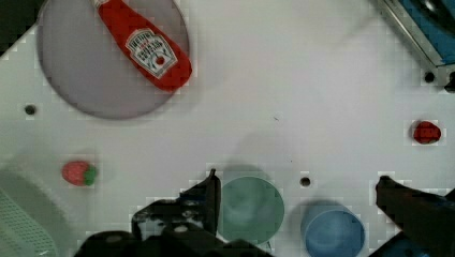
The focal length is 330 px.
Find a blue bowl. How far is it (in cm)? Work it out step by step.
Location: (332, 228)
Edge pixels: (301, 229), (364, 229)
Span in the image = 364 − 301 = 63 px
Physical span ≈ 10.0 cm
Distance = focal length × physical span ÷ span in the image = 330 × 10.0 ÷ 63 = 52.4 cm
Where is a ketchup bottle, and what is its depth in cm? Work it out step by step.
Location: (153, 53)
Edge pixels: (125, 54), (154, 26)
Span in the image = √((154 − 125)² + (54 − 26)²) = 40 px
Physical span ≈ 5.4 cm
Distance = focal length × physical span ÷ span in the image = 330 × 5.4 ÷ 40 = 44.6 cm
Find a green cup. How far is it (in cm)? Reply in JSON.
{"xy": [251, 213], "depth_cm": 53.3}
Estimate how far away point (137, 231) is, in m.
0.108
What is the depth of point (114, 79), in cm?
47.6
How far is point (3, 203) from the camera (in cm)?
49.6
